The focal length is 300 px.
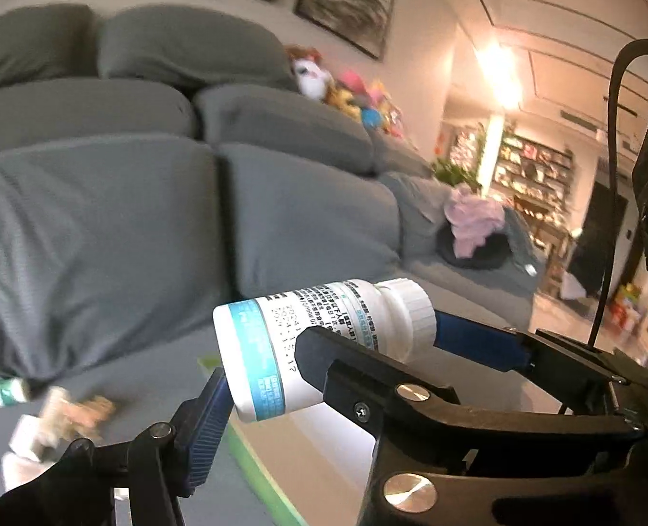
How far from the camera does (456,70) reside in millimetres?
1676

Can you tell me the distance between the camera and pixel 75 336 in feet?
0.943

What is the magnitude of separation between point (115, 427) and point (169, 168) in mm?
367

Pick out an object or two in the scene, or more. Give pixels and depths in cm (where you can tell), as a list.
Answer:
- pink cloth (474, 222): 117.5 cm
- green label (5, 391)
- white pill bottle (285, 359): 9.8 cm

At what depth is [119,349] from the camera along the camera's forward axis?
34.5cm

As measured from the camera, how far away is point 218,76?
575mm

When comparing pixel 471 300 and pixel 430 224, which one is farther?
pixel 430 224

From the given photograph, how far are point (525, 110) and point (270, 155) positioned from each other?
13.047 feet

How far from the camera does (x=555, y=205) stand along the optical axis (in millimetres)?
2894

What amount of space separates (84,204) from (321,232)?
0.464 metres

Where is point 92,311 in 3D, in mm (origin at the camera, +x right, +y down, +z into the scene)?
(-310, 56, 304)

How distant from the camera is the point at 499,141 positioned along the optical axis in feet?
10.356

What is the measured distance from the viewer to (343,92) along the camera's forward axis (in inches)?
36.78

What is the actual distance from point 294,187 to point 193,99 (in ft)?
1.092

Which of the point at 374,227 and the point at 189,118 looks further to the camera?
the point at 374,227

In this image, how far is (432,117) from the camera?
1585 mm

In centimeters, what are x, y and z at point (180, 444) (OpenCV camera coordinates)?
(-3.8, 4.8, 6.1)

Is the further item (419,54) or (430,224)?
(419,54)
